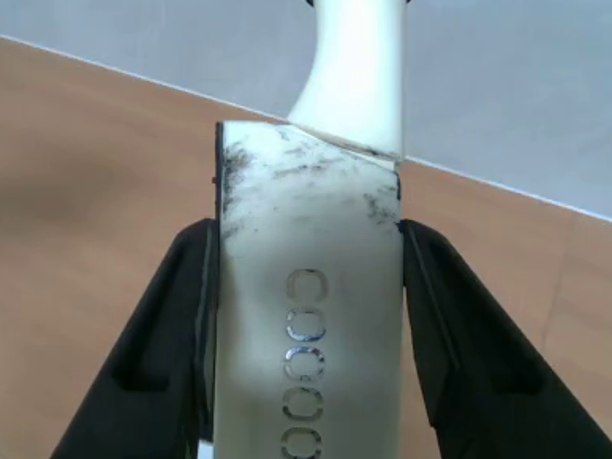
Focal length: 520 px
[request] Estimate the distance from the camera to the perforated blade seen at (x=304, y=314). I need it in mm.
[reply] approx. 133mm
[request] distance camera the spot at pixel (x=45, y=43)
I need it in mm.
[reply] approx. 1007mm
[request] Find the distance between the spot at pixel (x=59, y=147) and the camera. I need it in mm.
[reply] approx. 811mm
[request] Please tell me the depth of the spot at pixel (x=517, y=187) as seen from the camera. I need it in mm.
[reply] approx. 713mm
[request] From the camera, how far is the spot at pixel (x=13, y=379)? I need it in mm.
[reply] approx. 494mm
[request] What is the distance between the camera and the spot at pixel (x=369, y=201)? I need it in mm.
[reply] approx. 145mm
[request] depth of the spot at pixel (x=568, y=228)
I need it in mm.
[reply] approx. 673mm
